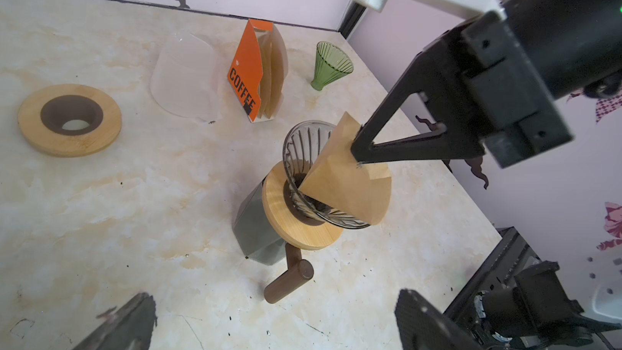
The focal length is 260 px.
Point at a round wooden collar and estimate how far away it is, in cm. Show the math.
Pixel: (312, 234)
Edges: (264, 180), (324, 247)
Size in pixels = √((324 - 264)² + (247 - 180)²) = 90 px
True size ≈ 8.7 cm
Depth = focal length × true size / size in pixels = 260 × 8.7 / 90 = 25.1 cm
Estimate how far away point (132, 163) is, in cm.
33.5
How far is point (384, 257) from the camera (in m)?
0.424
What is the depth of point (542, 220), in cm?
59.9
